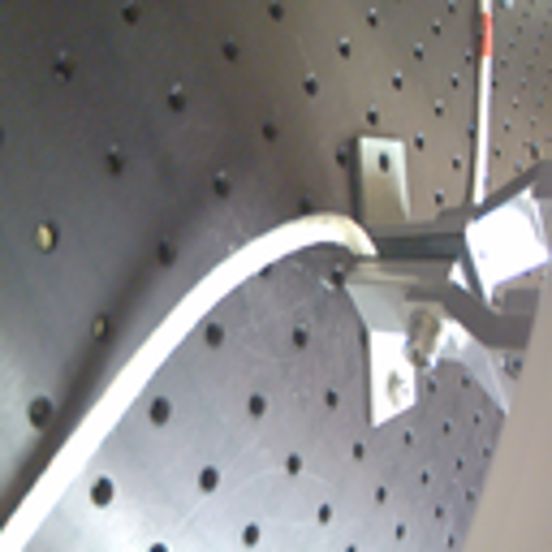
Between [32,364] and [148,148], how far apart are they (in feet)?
0.176

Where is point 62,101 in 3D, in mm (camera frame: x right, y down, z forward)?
(-55, -34, 107)

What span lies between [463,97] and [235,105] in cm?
14.6

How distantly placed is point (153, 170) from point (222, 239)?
0.026 meters

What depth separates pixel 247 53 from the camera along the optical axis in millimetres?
142

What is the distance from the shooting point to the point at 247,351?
0.460ft

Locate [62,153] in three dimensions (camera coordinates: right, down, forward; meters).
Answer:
(-0.054, -0.024, 0.107)

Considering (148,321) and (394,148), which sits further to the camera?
(394,148)

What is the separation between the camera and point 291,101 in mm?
152

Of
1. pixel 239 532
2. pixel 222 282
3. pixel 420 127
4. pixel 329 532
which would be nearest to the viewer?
pixel 222 282

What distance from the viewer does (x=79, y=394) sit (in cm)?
10.9

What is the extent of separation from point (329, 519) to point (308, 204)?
8.8 cm

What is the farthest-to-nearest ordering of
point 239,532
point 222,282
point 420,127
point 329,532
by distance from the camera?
point 420,127 > point 329,532 > point 239,532 > point 222,282

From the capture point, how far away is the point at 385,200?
17.6 centimetres

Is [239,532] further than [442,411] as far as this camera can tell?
No

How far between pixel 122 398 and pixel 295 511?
77mm

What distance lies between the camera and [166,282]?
124 millimetres

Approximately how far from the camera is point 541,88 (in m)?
0.299

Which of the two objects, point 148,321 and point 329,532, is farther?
point 329,532

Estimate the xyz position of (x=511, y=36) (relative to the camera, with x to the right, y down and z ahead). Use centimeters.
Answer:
(16.3, -12.2, 26.6)

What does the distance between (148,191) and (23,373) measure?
50 mm

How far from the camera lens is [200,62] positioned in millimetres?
131

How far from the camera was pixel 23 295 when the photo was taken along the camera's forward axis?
0.331 feet
